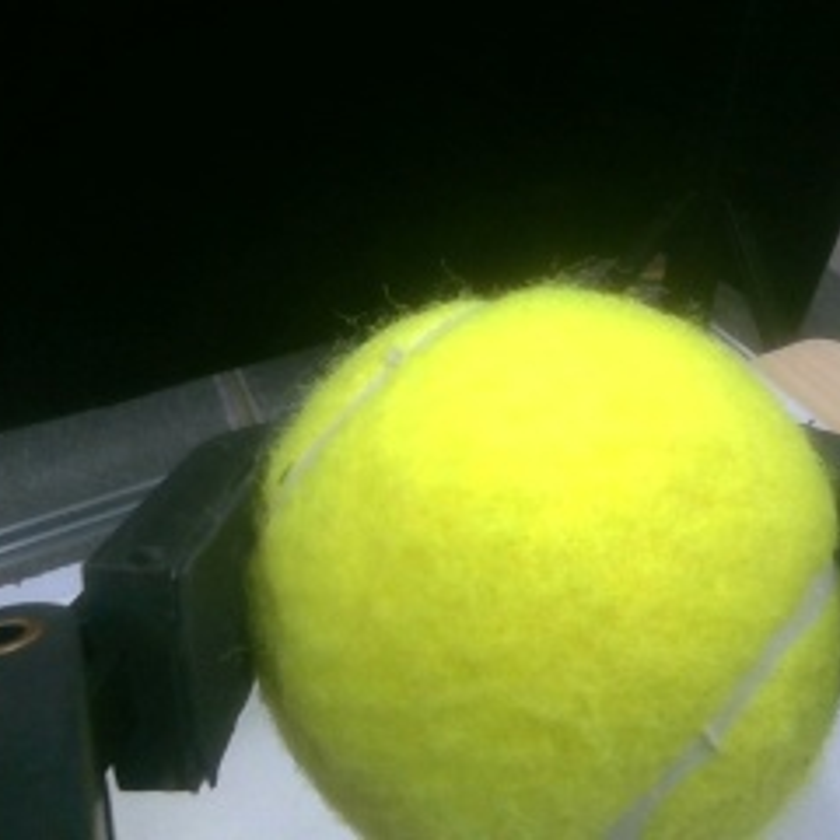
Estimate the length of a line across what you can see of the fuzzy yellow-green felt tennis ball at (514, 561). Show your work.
True size ≈ 5.9 cm
Opposite edges: (253, 561), (831, 561)
Apparent size = 831 − 253 = 578 px
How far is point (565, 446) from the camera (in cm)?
6.9
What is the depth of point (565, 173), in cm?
126.4
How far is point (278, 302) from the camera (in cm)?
121.4
